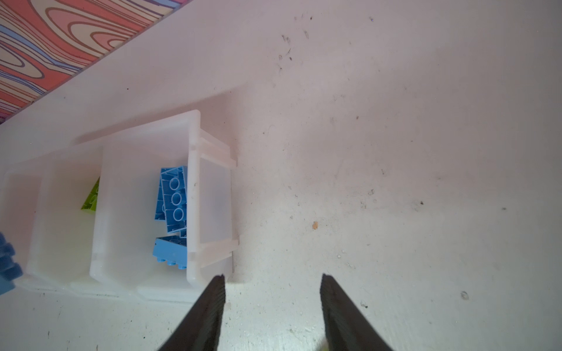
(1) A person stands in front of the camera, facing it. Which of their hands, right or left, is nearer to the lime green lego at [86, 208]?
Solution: Right.
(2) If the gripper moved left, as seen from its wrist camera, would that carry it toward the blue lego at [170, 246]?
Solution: Yes.
